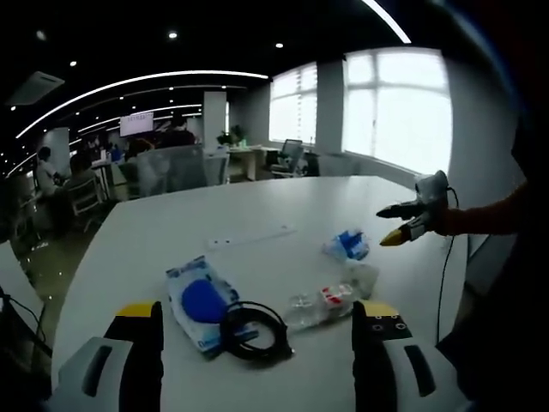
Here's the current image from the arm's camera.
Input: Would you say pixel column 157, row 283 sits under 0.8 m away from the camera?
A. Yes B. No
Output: A
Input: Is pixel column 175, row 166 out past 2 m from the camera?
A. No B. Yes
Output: A
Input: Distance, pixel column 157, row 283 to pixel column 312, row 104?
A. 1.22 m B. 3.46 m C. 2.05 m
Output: B
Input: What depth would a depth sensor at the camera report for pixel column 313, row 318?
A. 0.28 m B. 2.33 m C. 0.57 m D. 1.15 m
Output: A
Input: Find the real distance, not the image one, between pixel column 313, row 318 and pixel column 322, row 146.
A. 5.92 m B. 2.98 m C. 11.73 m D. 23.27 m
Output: B
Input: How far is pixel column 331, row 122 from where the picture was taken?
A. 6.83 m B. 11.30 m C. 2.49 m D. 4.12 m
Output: C
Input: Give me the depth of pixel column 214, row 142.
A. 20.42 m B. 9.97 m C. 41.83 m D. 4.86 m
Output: D
